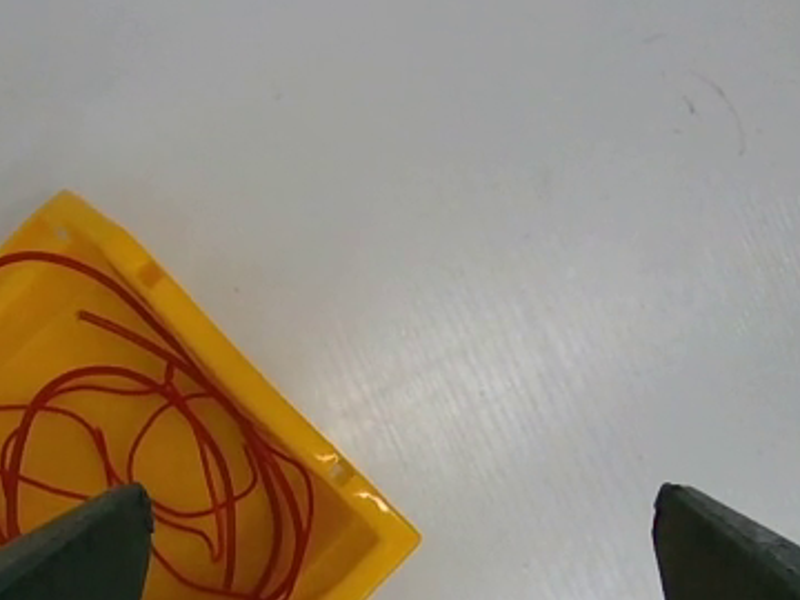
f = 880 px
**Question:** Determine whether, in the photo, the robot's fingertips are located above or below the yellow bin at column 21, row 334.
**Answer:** below

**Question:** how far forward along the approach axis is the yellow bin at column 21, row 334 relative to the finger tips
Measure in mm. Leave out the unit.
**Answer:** 152

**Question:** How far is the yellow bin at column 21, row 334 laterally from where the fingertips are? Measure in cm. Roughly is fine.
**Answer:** 15 to the left

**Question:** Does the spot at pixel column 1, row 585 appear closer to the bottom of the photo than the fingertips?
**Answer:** yes

